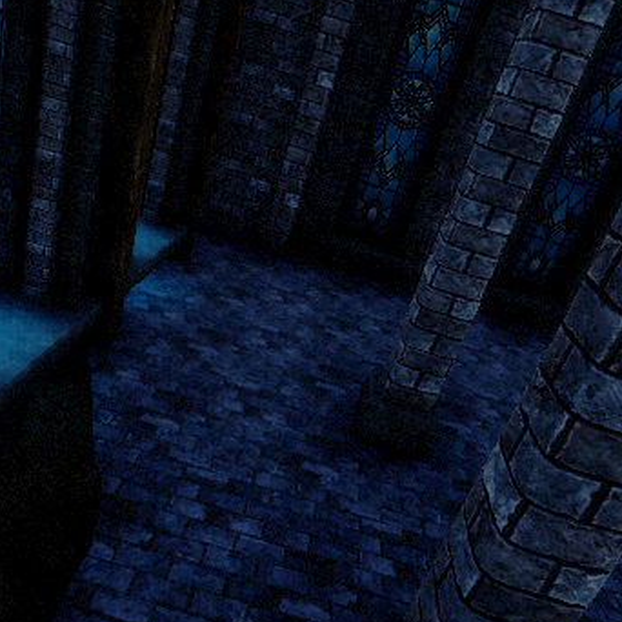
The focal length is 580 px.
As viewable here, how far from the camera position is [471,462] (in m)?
6.04

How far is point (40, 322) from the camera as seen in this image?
16.0 ft

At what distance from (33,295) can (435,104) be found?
7078mm

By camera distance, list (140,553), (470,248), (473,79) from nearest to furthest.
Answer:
(140,553)
(470,248)
(473,79)

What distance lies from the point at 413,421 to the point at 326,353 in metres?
2.00

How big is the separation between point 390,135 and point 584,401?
8314mm

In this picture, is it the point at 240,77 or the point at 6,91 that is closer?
the point at 6,91

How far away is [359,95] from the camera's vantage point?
9362 millimetres

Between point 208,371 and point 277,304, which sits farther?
point 277,304

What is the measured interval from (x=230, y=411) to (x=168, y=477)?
1.15 m

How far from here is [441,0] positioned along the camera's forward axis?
8982 mm

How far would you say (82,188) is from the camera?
4742 millimetres

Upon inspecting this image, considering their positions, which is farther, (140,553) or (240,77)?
(240,77)

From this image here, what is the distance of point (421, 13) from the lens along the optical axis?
357 inches

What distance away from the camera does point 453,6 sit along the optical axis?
8999 mm

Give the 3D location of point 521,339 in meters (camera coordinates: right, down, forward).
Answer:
(3.57, 0.49, 9.95)

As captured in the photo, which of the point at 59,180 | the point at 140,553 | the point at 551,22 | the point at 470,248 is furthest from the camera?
the point at 470,248

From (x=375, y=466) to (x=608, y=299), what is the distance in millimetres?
3740

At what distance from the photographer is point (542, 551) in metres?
2.33

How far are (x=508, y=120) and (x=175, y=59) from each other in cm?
427

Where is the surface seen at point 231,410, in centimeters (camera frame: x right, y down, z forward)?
(-78, 97, 564)

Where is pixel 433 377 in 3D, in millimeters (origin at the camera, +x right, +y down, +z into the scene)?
(1152, 633, 5486)

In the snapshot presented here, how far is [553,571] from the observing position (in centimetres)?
236
